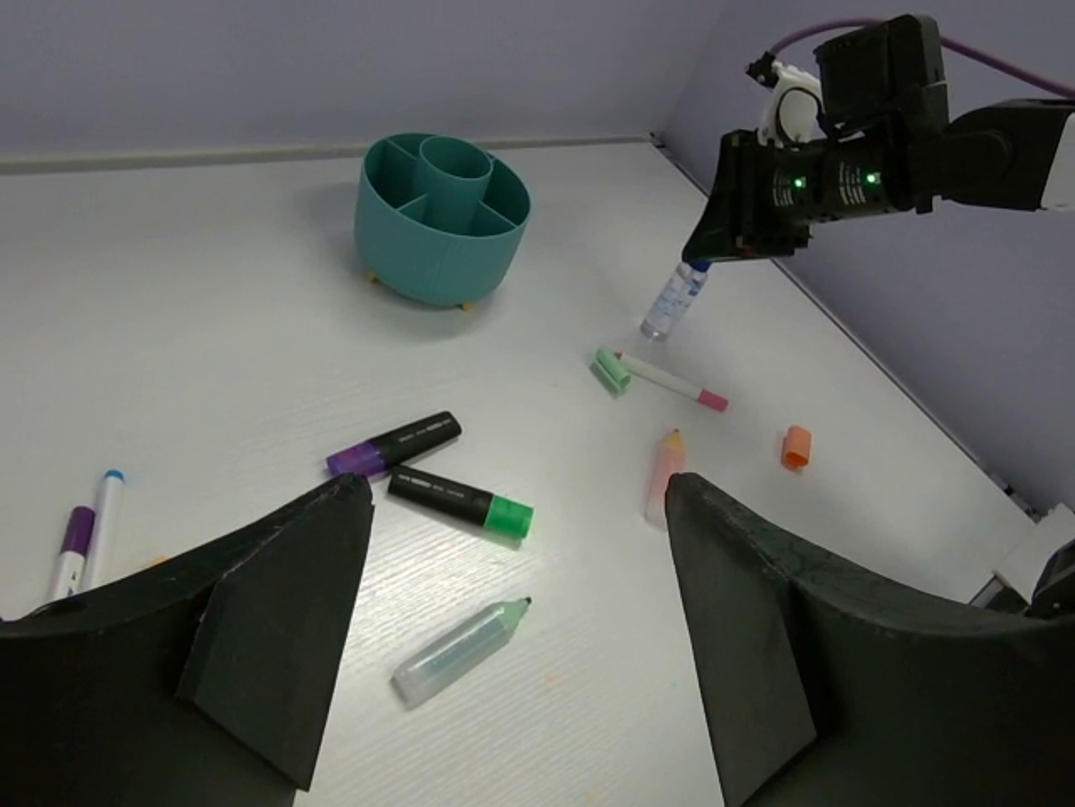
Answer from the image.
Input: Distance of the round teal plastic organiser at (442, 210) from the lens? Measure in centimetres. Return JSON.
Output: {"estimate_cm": 54.7}
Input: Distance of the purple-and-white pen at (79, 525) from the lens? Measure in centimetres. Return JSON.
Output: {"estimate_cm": 37.5}
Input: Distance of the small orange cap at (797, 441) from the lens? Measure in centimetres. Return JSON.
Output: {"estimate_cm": 63.0}
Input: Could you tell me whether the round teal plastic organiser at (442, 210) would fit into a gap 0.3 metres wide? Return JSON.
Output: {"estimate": true}
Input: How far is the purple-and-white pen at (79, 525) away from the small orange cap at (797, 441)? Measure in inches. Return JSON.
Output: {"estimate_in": 22.5}
